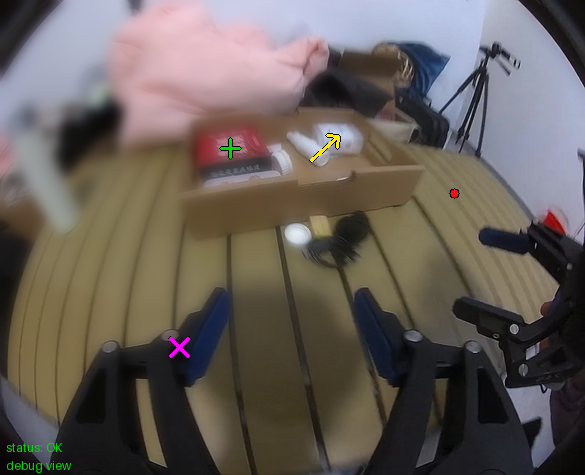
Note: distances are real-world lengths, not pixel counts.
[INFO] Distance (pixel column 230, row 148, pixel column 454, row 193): 16.9 inches
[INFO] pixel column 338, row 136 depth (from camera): 13.9 inches
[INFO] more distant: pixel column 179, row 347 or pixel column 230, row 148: pixel column 230, row 148
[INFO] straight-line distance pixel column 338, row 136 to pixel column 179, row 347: 14.7 inches
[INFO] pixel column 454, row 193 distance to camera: 14.4 inches
